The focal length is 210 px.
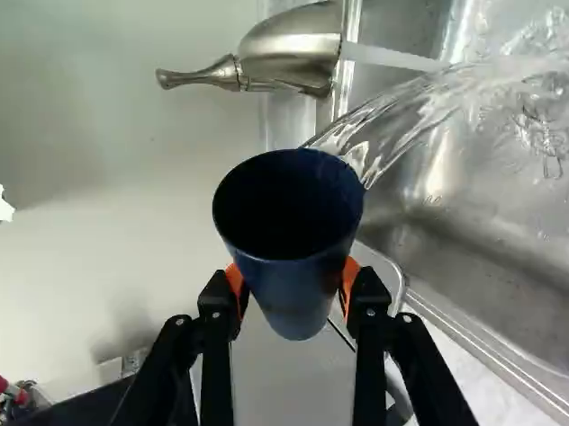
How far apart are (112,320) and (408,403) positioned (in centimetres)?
61.7

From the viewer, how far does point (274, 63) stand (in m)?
0.171

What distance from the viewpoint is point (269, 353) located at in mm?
411

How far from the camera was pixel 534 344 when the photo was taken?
201 millimetres

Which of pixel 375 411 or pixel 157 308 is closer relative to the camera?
pixel 375 411

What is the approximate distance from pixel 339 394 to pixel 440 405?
35.4 centimetres

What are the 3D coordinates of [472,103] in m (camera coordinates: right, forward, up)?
(0.333, 0.369, 0.194)

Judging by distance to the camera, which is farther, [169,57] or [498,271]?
[169,57]

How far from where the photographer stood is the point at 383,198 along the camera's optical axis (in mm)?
468

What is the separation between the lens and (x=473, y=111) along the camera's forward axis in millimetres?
370

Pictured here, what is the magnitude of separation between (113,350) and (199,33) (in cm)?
69.1

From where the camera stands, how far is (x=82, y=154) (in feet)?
1.161

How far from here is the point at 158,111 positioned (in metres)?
0.380

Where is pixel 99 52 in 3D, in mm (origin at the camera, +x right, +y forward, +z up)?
(-269, 321, 234)

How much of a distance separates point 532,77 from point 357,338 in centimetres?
46.7

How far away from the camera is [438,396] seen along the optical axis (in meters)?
0.079

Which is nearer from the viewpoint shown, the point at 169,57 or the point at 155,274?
the point at 169,57
